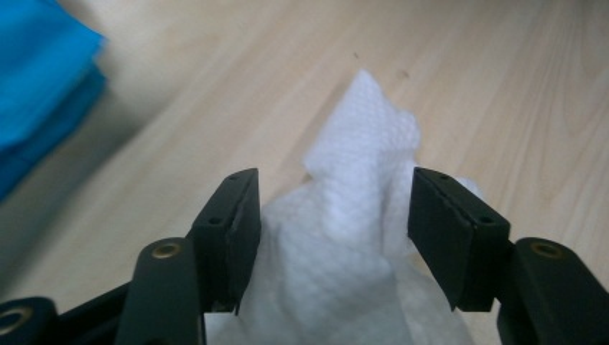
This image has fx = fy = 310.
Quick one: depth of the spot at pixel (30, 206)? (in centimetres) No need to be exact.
Around 11 centimetres
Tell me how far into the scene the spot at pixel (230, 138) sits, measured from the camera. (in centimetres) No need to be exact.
Around 13 centimetres
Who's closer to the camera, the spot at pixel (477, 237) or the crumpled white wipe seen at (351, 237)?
The spot at pixel (477, 237)
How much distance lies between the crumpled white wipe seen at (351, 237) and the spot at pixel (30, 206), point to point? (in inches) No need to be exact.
Around 5 inches
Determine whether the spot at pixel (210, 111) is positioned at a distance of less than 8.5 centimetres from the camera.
Nope
